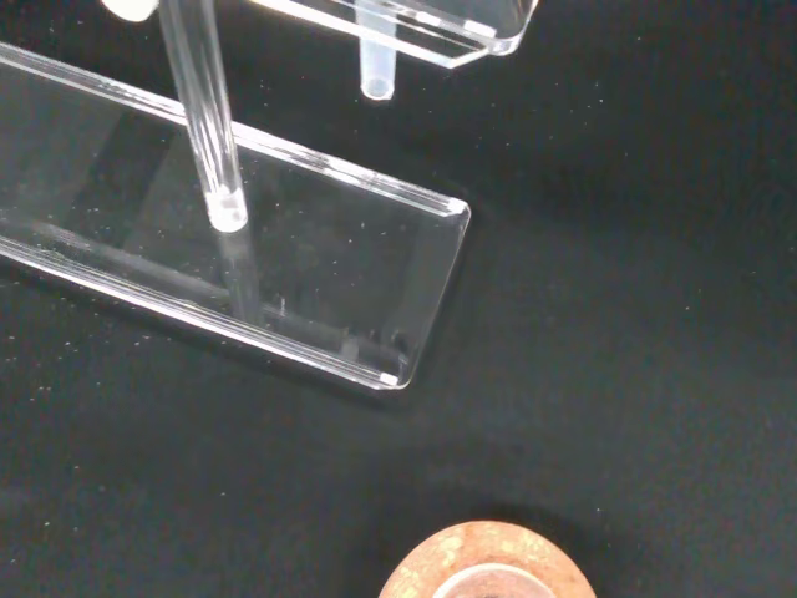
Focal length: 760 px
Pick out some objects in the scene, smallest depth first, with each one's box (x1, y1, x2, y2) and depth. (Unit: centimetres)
- round wooden object: [380, 521, 595, 598]; 25.5 cm
- clear acrylic display stand: [0, 0, 469, 389]; 33.6 cm

